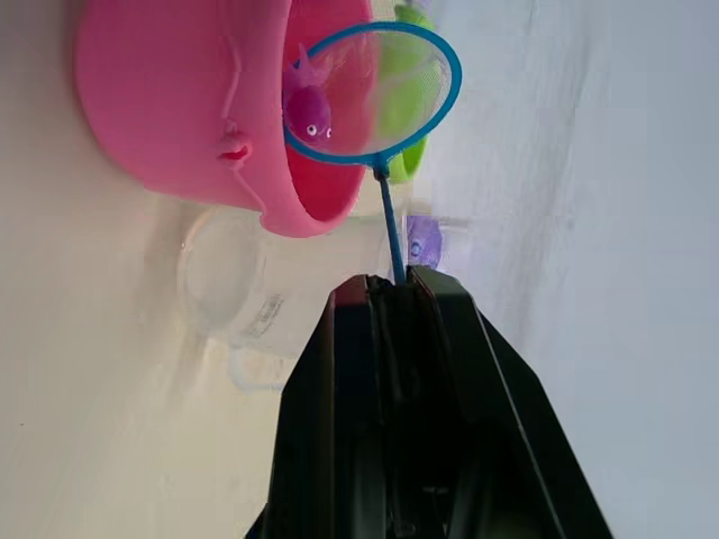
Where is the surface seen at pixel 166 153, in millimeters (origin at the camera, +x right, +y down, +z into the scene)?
(-65, -38, 147)

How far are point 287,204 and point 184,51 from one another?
0.05 metres

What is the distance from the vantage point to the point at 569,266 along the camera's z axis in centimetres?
66.3

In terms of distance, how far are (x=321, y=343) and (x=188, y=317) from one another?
18.1 cm

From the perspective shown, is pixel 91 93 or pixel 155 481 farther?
pixel 155 481

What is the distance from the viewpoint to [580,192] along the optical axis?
64.5 centimetres

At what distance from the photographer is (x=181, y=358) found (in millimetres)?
229

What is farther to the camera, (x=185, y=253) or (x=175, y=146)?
(x=185, y=253)

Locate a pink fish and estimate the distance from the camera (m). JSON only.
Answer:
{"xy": [306, 111], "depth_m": 0.179}

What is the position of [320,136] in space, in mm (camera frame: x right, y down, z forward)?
(-16, -53, 181)

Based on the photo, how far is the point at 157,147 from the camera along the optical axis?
146 millimetres

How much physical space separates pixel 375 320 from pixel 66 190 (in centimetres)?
13.2

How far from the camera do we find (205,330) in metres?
0.24

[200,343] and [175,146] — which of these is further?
[200,343]

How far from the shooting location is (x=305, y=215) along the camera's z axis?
16.4 centimetres

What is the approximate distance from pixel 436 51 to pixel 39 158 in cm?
14.5

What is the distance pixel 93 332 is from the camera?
177mm

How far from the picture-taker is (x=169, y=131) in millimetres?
139
